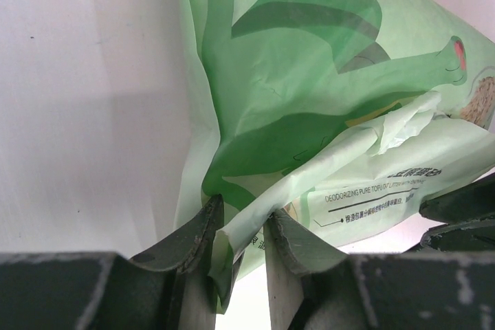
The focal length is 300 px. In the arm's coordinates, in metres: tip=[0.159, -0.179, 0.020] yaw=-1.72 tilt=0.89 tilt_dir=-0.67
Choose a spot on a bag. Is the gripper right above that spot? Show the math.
Bag: pixel (310, 96)
Spot straight below the gripper: (242, 201)
Error right in the picture ~ 0.019 m
Error up in the picture ~ 0.050 m
Picture right, in the arm's axes = (cos(yaw), sin(yaw)) = (cos(-1.72), sin(-1.72)) = (-0.149, -0.989)
Picture up, in the arm's axes = (-sin(yaw), cos(yaw)) = (0.989, -0.149)
Move = error right * picture right + error up * picture up = 0.019 * (-0.149, -0.989) + 0.050 * (0.989, -0.149) = (0.047, -0.026) m
Target = tip + move = (0.159, -0.179) + (0.047, -0.026) = (0.206, -0.205) m
Length of the move = sqrt(0.047**2 + (-0.026)**2) = 0.054 m
Lined up (within 0.02 m)? 0.054 >= 0.02, so no
